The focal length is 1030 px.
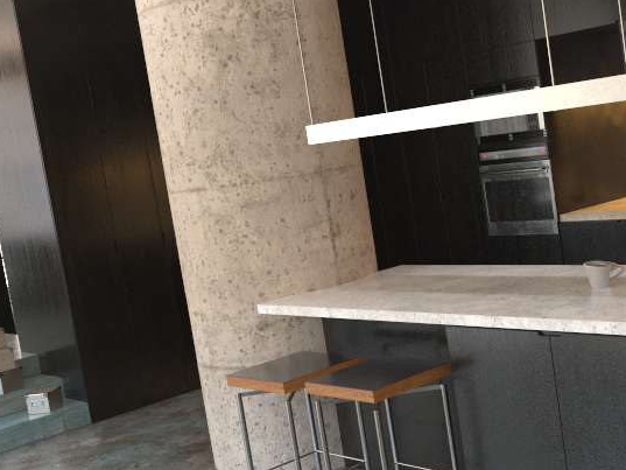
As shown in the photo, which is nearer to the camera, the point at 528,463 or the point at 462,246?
the point at 528,463

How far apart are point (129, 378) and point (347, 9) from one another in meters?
3.38

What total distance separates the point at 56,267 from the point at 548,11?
3790 millimetres

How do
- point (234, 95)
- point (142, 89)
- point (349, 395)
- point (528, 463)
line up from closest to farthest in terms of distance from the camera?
1. point (528, 463)
2. point (349, 395)
3. point (234, 95)
4. point (142, 89)

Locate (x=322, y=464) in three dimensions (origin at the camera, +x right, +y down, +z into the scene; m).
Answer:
(0.05, 1.20, 5.43)

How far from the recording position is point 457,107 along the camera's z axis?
4.20 meters

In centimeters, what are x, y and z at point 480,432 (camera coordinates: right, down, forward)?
(68, 80, 412)

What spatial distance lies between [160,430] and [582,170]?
3420 millimetres

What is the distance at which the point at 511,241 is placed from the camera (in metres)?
7.48

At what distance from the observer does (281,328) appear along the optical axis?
17.6ft

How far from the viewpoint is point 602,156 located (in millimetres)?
7425

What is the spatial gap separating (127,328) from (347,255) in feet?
8.54

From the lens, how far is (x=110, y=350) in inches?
293

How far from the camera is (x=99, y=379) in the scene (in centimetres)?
740

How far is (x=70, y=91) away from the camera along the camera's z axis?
731 cm

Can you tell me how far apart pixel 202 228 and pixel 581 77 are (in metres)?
3.29

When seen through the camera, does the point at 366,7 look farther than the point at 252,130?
Yes

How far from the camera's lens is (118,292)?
7494mm

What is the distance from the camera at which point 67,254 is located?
727 centimetres

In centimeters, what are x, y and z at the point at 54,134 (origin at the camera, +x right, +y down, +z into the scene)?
(-175, -68, 723)

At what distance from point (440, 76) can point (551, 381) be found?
433 centimetres

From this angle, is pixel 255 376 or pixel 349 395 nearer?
pixel 349 395

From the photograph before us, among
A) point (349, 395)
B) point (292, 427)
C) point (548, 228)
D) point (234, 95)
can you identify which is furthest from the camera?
point (548, 228)
